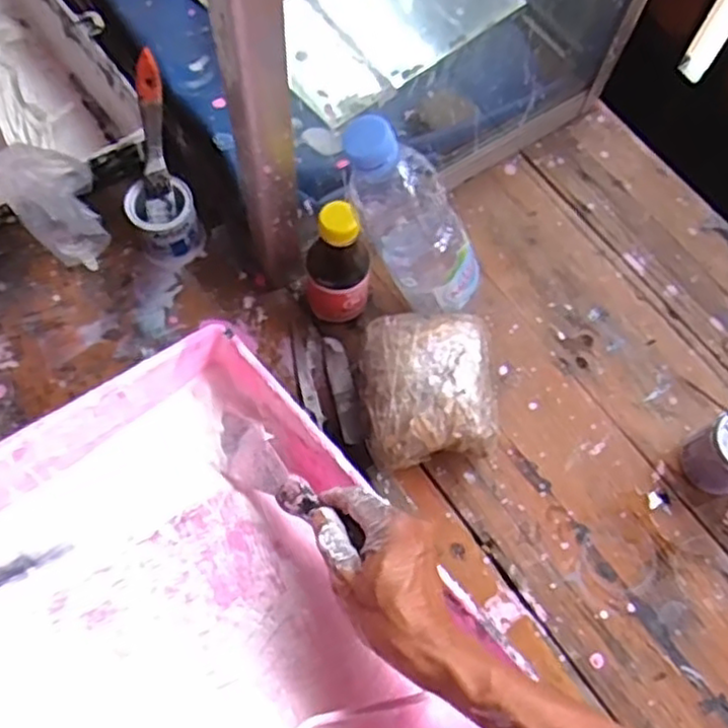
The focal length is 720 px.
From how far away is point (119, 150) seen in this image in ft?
2.110

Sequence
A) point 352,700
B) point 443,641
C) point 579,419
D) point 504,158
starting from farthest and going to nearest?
point 504,158, point 579,419, point 352,700, point 443,641

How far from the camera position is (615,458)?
1.998 ft

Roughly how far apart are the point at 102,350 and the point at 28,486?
14.7cm

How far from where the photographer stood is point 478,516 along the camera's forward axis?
588mm

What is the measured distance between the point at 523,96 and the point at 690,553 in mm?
416

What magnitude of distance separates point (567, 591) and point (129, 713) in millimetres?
332

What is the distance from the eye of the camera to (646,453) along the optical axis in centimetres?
61.5

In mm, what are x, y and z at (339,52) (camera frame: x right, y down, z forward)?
(-37, -461, 1062)

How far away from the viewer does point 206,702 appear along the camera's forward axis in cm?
45.1

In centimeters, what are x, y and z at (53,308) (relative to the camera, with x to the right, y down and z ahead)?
(-27.7, -4.9, 64.1)

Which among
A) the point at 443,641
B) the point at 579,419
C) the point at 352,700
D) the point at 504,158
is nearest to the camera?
the point at 443,641

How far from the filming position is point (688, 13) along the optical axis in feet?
3.501

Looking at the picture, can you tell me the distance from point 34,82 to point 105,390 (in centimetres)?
38.3

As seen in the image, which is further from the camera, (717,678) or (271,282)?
(271,282)

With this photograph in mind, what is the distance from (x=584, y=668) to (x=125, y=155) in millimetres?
587

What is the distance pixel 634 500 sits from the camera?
59.7cm

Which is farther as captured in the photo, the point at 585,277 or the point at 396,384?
the point at 585,277

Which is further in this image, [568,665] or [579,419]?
[579,419]

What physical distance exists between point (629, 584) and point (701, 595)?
5.8 cm

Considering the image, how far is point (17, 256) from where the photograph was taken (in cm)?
65.9

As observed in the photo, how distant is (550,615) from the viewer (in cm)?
56.0

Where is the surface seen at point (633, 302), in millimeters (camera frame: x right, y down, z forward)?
(249, -57, 665)
